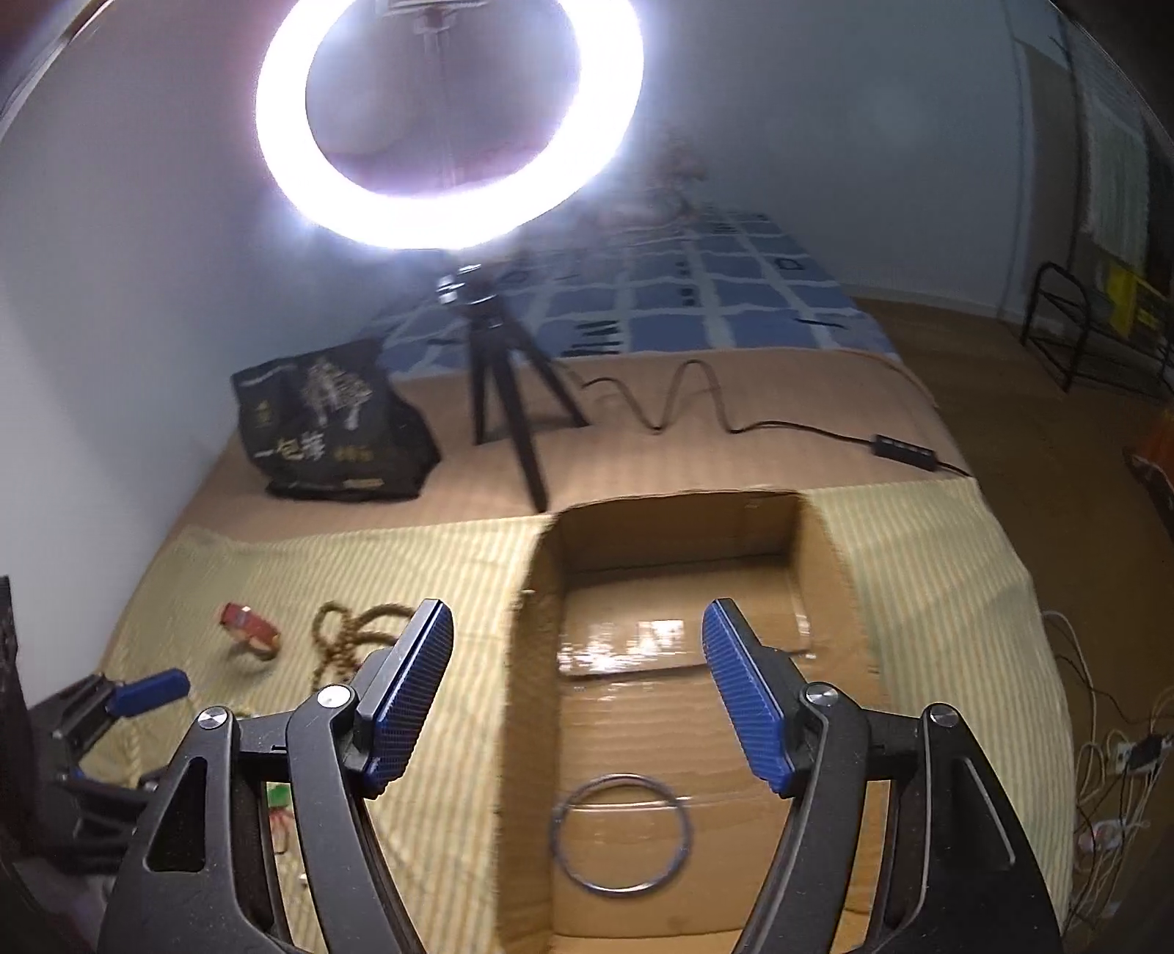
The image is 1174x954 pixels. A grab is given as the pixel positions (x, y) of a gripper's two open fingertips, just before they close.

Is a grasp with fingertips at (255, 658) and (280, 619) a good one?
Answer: Yes

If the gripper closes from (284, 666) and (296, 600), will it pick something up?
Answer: No

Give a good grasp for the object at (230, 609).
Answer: [[245, 655], [263, 613]]

